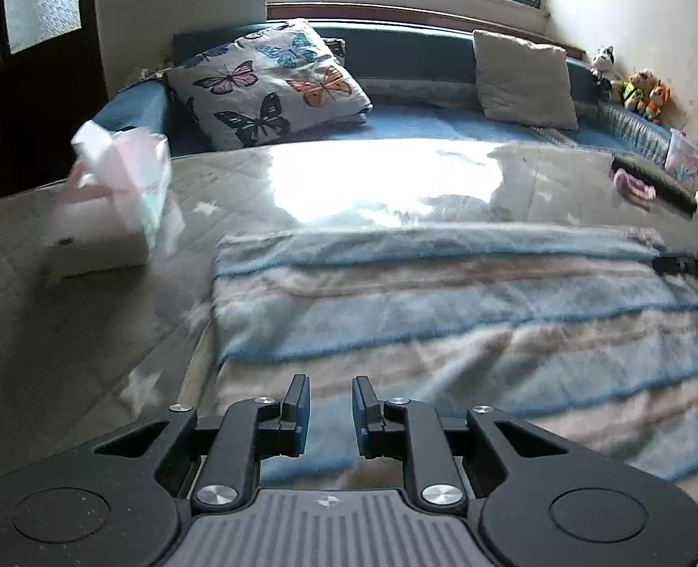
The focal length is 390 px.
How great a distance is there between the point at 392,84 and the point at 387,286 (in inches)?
65.32

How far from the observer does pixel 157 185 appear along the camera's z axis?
0.847 feet

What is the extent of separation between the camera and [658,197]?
0.43m

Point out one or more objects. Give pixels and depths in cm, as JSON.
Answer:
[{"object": "striped blue-and-beige fleece blanket", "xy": [458, 320], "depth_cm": 22.9}]

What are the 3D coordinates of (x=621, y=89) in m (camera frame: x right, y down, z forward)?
(1.615, -1.148, 1.648)

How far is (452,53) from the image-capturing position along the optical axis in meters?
1.58

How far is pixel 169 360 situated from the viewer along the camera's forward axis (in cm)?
19.3

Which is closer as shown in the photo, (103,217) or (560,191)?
(103,217)

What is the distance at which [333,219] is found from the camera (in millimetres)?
299

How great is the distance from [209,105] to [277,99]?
23.2cm

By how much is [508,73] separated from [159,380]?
1992 mm

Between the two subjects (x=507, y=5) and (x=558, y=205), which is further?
(x=507, y=5)

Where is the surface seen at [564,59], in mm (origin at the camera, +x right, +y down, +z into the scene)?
(1138, -1171, 1553)

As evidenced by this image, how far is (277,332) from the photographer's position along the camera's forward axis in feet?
0.69

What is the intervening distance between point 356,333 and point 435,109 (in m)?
1.70

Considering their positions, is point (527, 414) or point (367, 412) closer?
point (367, 412)

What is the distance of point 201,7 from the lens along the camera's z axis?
128.7 cm

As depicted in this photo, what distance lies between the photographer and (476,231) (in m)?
0.30
